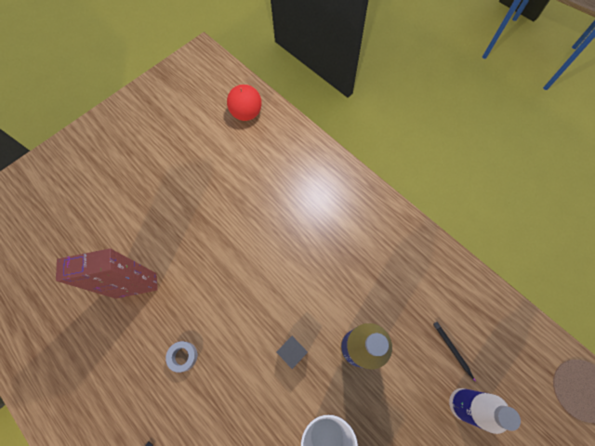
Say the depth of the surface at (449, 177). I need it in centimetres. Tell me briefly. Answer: The camera is separated from the surface at (449, 177) by 179.8 cm.
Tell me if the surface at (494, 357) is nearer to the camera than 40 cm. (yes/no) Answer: no
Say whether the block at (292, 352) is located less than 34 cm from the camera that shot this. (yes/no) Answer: no
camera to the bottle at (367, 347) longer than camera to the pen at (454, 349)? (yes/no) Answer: no
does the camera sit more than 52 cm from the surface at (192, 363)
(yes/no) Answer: yes
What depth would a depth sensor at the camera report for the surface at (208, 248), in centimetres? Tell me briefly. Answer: The surface at (208, 248) is at a depth of 75.5 cm.
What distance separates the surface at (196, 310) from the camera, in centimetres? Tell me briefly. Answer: Relative to the camera, the surface at (196, 310) sits at a depth of 70.9 cm.
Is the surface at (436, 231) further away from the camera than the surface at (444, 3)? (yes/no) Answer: no
